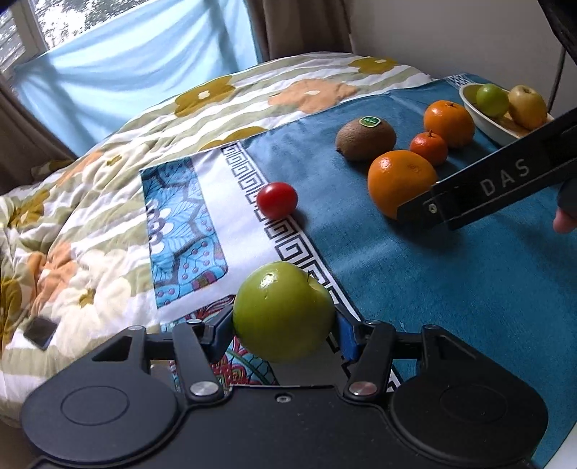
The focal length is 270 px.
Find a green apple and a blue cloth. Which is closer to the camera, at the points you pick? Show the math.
Green apple: pixel (283, 313), depth ~ 11.7 cm
Blue cloth: pixel (153, 52), depth ~ 101.4 cm
Depths: 11.7 < 101.4
Closer: green apple
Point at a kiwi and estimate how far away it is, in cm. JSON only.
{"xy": [363, 139], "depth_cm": 23.2}
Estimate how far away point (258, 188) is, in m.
0.26
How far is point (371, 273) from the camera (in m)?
0.18
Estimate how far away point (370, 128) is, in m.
0.23
